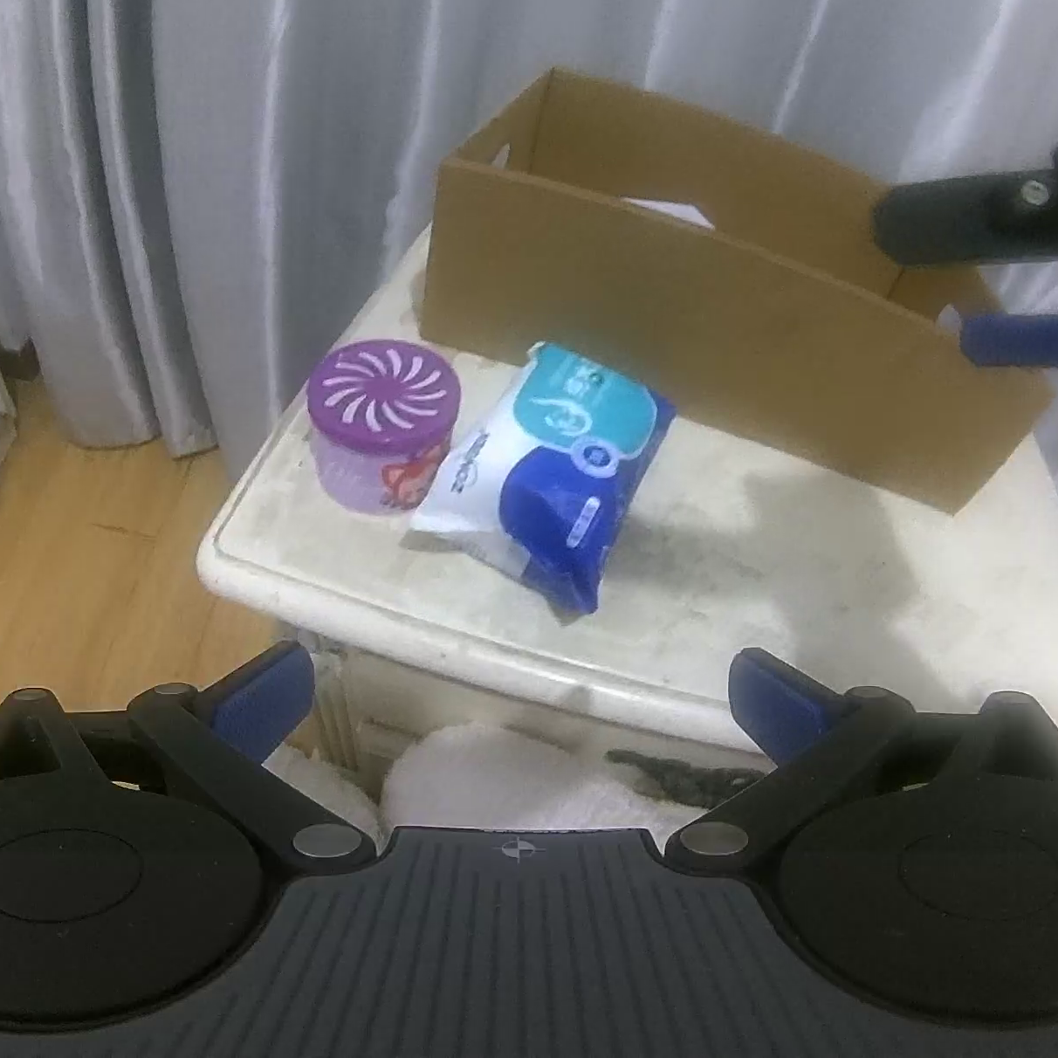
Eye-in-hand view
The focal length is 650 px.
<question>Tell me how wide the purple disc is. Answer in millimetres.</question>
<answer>63 mm</answer>
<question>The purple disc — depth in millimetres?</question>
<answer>258 mm</answer>
